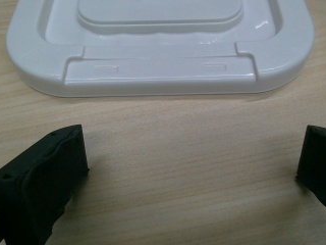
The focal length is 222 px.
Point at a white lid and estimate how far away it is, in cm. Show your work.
Pixel: (160, 46)
Opposite edges: (7, 48), (311, 48)
Size in pixels = 311 − 7 = 304 px
True size ≈ 15.7 cm
Depth = focal length × true size / size in pixels = 222 × 15.7 / 304 = 11.5 cm
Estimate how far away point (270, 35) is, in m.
0.127
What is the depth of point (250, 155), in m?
0.102
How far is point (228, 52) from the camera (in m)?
0.117
